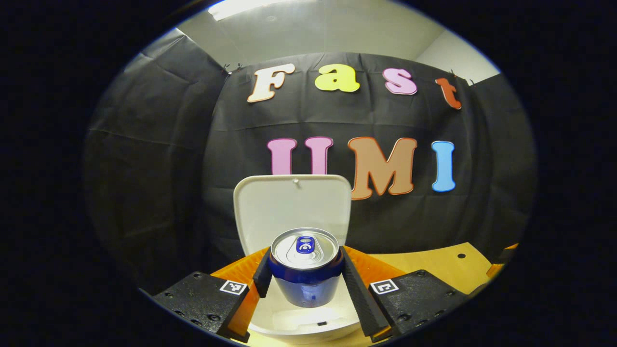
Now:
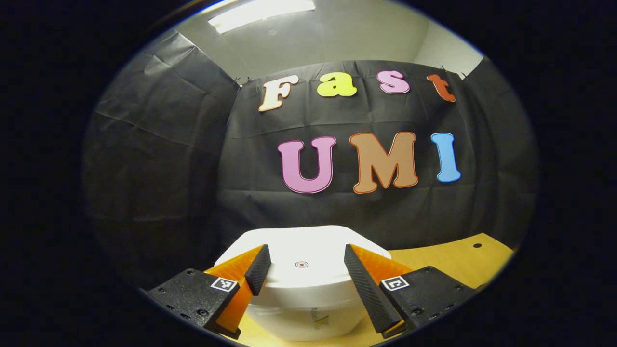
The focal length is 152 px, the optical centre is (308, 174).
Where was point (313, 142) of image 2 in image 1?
[307, 142]
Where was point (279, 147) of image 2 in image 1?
[269, 144]
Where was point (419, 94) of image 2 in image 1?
[425, 97]
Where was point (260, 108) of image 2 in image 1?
[249, 98]
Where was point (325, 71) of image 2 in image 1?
[325, 62]
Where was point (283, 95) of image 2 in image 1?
[276, 86]
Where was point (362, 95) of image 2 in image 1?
[364, 92]
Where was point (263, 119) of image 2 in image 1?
[253, 111]
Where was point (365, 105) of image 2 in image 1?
[367, 104]
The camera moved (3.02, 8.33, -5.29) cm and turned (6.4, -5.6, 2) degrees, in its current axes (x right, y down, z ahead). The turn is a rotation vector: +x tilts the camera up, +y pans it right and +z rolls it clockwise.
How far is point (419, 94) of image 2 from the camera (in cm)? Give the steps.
In image 1: (425, 97)
Lens distortion: too large to triangulate
Depth ≈ 53.3 cm
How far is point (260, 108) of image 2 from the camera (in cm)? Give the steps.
In image 1: (249, 98)
Lens distortion: too large to triangulate
Depth ≈ 81.1 cm
